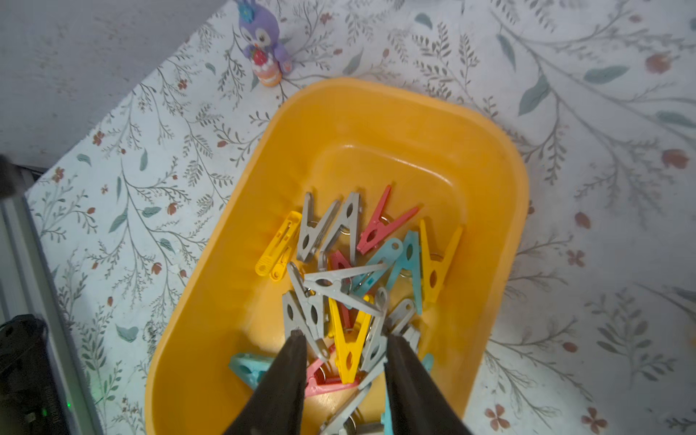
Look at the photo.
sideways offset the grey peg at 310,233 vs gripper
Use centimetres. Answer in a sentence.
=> To line the gripper up with the grey peg at 310,233, it needs to move 2.9 cm to the left.
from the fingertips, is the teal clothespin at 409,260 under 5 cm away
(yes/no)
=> No
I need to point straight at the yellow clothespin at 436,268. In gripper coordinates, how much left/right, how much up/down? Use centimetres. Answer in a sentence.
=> The in-plane displacement from the gripper axis to the yellow clothespin at 436,268 amounts to 6.5 cm to the right and 2.4 cm down.
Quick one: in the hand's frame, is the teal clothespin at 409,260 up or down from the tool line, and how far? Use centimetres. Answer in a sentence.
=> In the gripper's own frame, the vertical correction needed to align with the teal clothespin at 409,260 is 2.2 cm down.
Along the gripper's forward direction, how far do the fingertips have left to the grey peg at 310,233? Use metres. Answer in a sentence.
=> The along-axis distance from the fingertips to the grey peg at 310,233 works out to 0.109 m.
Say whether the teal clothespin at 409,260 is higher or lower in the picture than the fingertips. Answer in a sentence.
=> The teal clothespin at 409,260 is higher in the picture.
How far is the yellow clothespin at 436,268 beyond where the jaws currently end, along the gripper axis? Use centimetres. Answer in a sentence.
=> In the gripper's forward direction, the gap from the tips to the yellow clothespin at 436,268 measures 8.0 cm.
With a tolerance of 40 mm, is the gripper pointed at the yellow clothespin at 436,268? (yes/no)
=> No
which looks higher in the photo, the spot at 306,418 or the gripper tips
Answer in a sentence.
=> In the photo, the gripper tips appear higher than the spot at 306,418.
